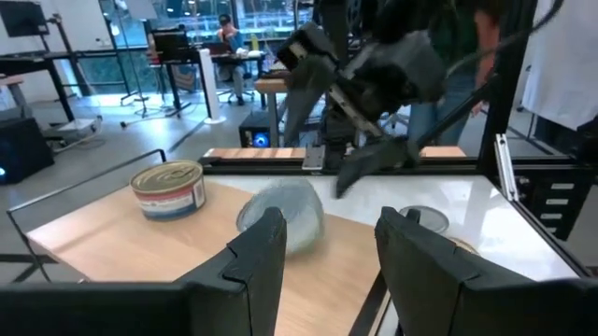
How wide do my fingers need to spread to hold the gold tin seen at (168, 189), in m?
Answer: 0.078 meters
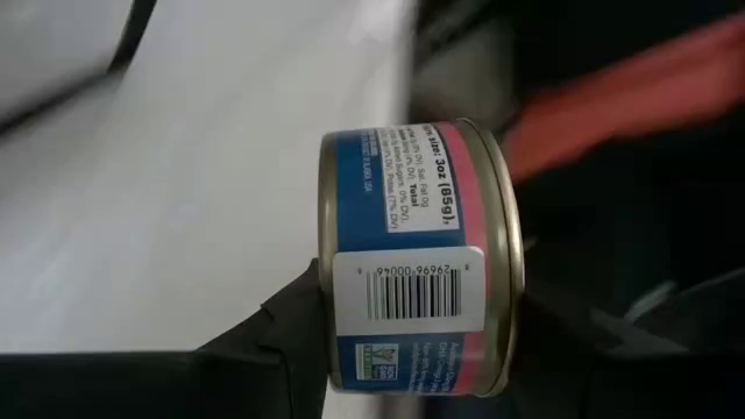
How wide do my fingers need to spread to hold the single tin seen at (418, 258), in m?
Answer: 0.045 meters
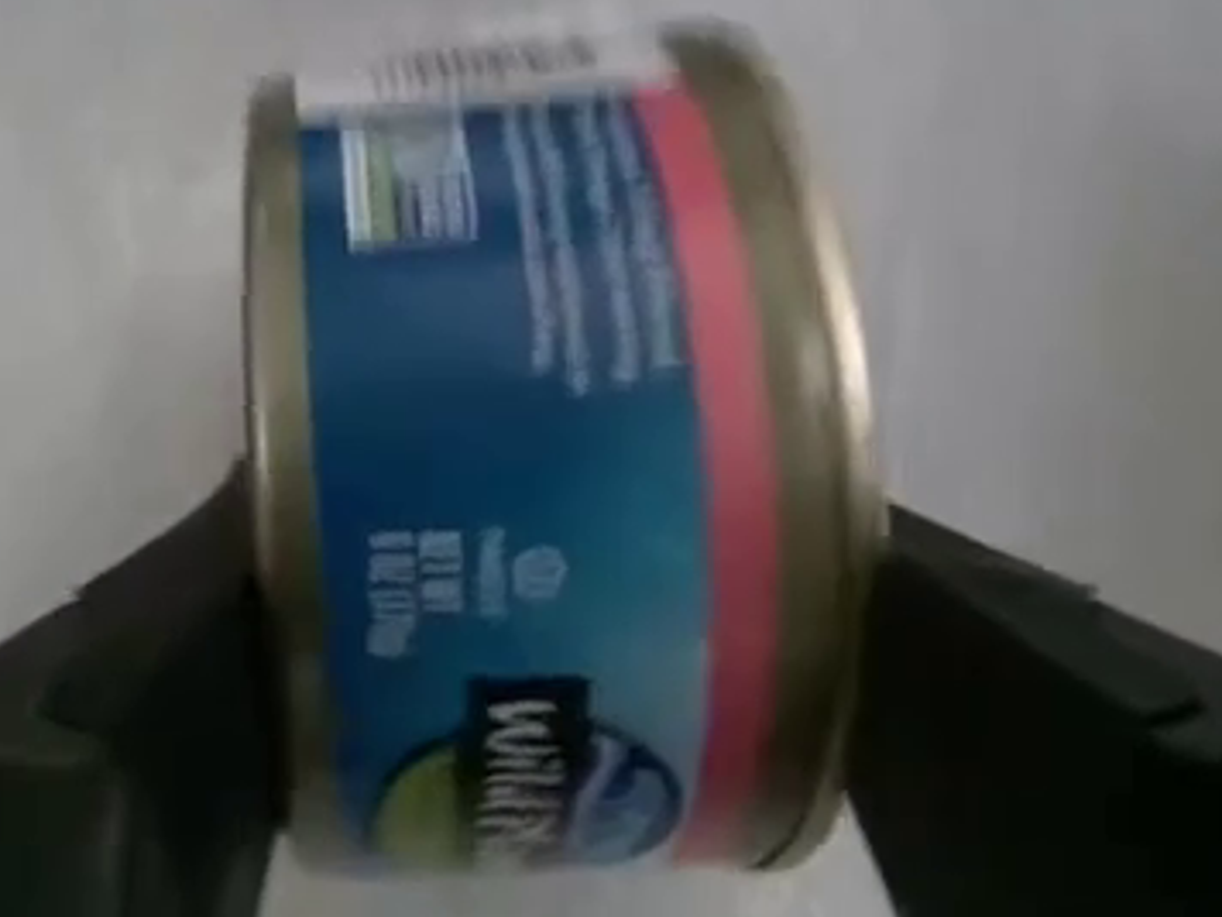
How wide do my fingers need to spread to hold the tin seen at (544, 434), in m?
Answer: 0.044 meters
